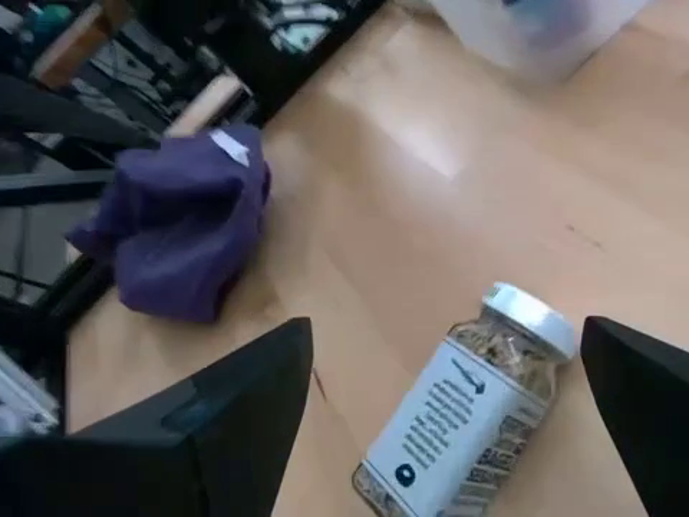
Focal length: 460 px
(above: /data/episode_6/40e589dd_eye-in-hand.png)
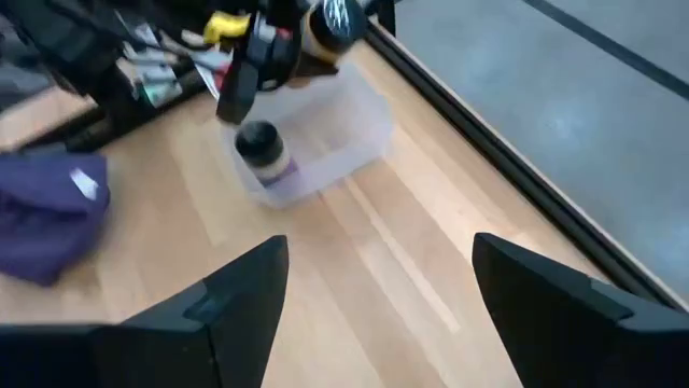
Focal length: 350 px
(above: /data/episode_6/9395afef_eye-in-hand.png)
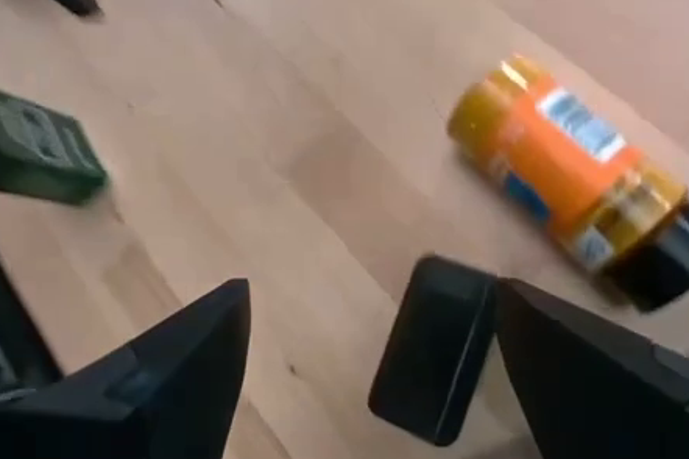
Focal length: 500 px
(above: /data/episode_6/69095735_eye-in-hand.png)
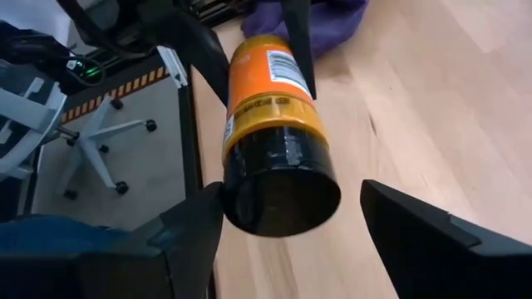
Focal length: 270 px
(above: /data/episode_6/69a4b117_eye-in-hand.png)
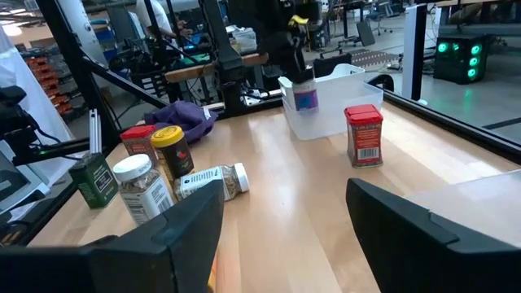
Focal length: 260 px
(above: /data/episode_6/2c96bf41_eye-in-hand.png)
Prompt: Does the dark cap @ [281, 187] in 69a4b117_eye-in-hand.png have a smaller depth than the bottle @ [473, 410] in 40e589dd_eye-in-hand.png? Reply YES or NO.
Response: YES

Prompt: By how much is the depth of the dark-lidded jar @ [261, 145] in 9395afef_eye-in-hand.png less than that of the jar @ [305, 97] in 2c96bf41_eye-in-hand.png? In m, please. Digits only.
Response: 0.152

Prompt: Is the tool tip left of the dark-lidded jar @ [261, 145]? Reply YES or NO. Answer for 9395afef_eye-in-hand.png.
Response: NO

